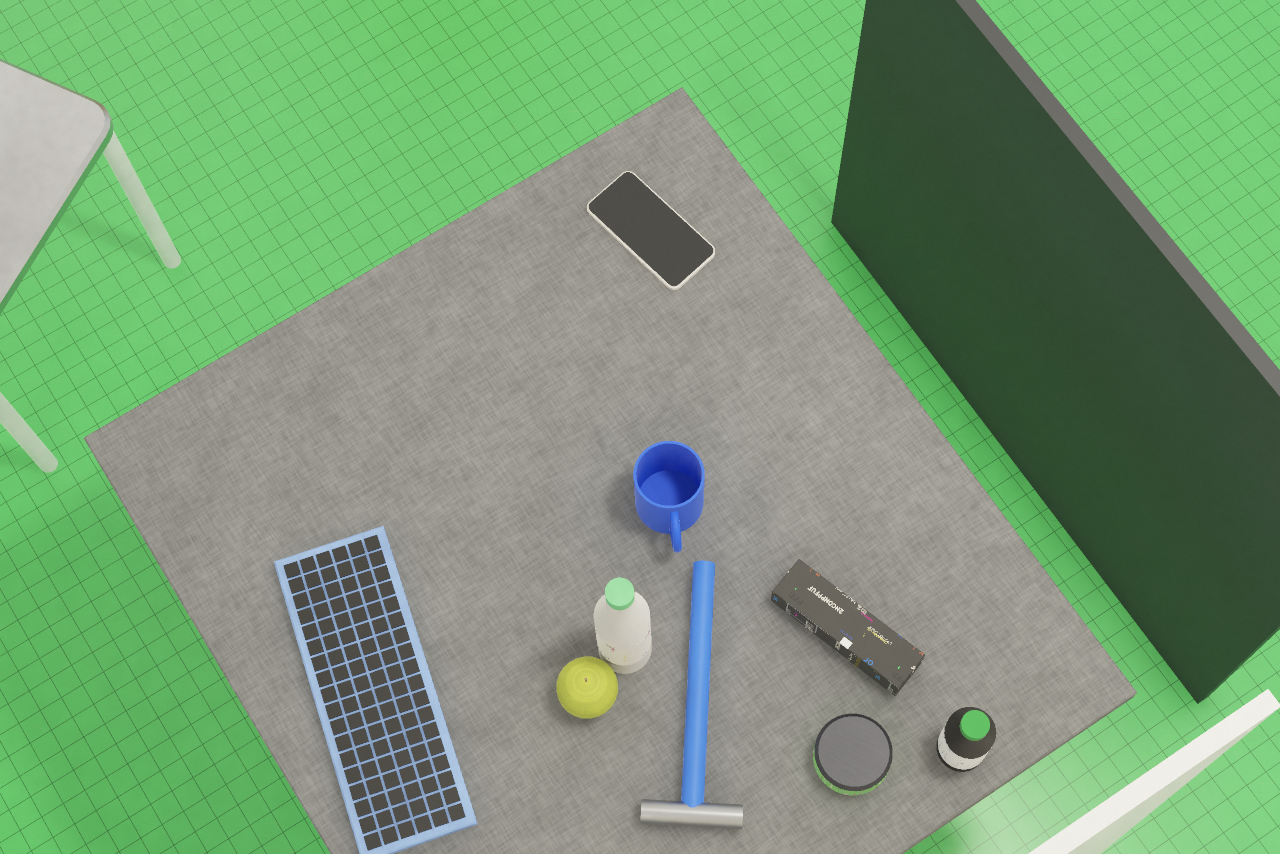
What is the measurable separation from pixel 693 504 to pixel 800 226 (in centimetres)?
110.8

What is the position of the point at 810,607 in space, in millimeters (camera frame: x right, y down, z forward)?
(189, 200, 2319)

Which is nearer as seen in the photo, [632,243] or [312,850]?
[632,243]

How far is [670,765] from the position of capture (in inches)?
90.59

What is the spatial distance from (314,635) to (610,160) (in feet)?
2.245

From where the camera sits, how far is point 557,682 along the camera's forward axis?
2294 mm

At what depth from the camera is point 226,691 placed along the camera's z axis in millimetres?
3092

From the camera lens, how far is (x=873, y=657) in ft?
7.538

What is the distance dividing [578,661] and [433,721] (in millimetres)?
176

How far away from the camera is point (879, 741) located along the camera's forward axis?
2271 mm

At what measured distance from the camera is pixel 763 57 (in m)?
3.446

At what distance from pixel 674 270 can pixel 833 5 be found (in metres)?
1.141

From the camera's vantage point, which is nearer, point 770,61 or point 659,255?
point 659,255

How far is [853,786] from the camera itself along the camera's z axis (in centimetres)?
225.4

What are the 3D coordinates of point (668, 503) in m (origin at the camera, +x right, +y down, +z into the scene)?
(0.033, 0.088, 2.402)

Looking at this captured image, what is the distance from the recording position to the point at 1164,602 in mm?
2954

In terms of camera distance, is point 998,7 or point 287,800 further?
point 998,7
